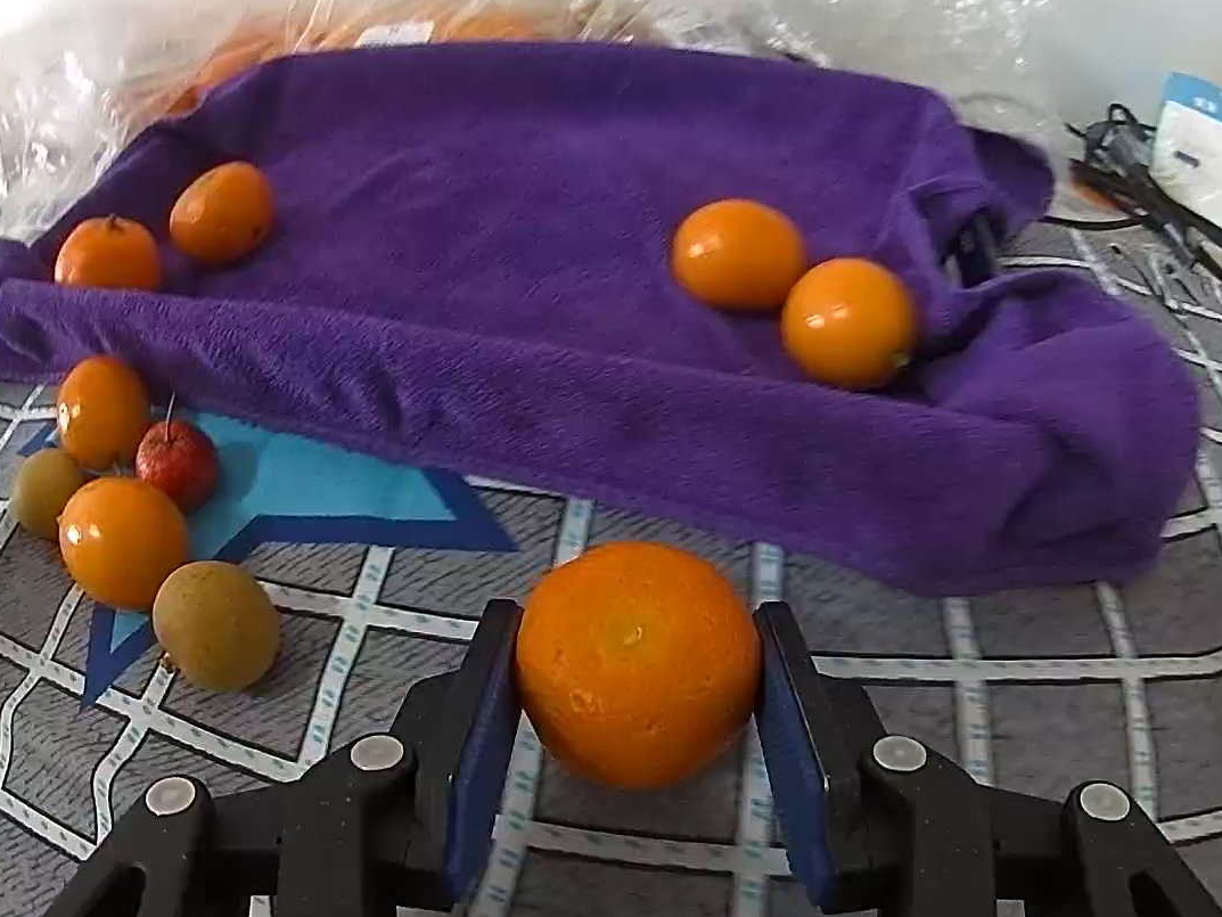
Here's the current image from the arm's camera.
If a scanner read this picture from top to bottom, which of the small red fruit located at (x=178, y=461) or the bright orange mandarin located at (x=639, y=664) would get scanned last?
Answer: the bright orange mandarin
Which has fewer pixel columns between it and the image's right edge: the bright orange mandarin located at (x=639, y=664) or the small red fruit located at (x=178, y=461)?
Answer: the bright orange mandarin
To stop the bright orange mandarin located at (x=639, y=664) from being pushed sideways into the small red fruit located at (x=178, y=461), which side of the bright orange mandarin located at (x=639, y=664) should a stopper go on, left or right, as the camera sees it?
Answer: left
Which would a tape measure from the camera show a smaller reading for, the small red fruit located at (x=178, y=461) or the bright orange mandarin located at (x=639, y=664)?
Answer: the bright orange mandarin
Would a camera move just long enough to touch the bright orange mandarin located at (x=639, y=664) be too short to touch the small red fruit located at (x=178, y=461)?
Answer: yes
